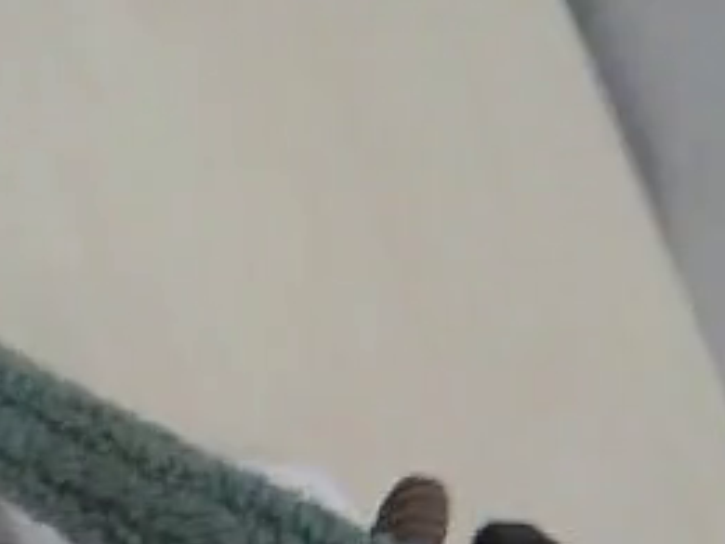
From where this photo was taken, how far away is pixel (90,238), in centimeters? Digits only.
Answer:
38.8
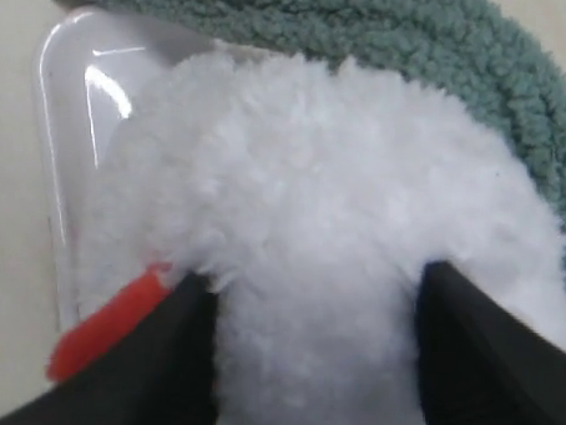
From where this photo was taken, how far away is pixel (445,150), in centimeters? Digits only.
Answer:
12.8
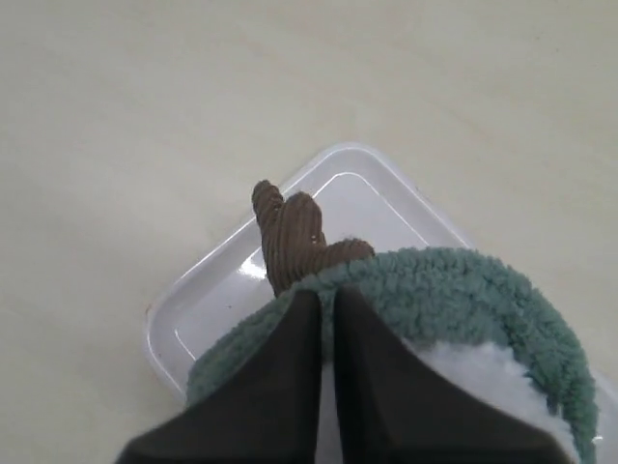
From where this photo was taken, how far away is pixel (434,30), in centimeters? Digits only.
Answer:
33.6
